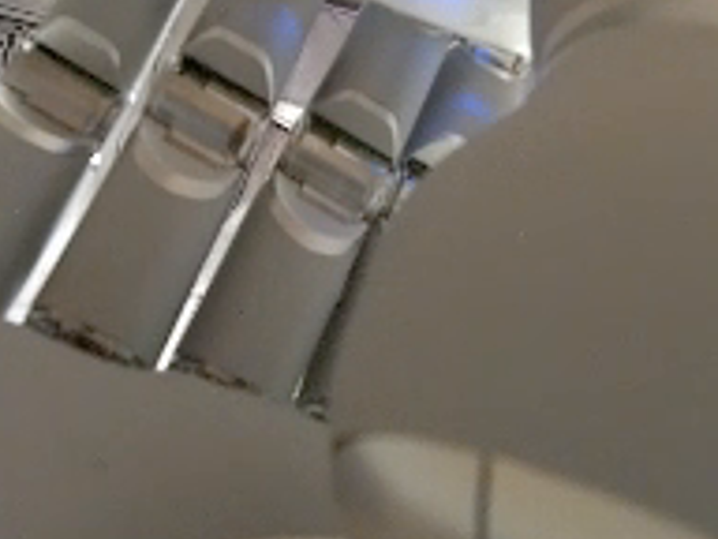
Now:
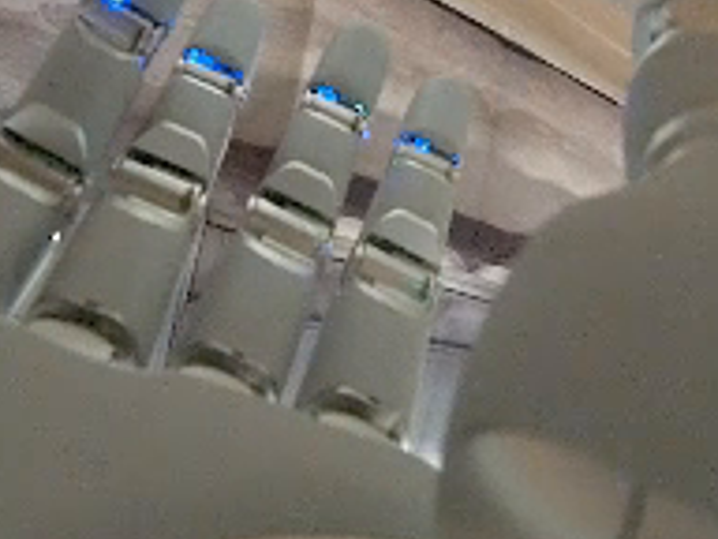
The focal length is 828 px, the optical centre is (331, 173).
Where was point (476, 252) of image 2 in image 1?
out of view
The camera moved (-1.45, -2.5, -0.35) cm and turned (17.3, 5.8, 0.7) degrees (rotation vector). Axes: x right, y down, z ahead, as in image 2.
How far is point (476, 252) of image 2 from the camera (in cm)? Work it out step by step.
In image 1: out of view, so can't triangulate
Depth ≈ 80.3 cm
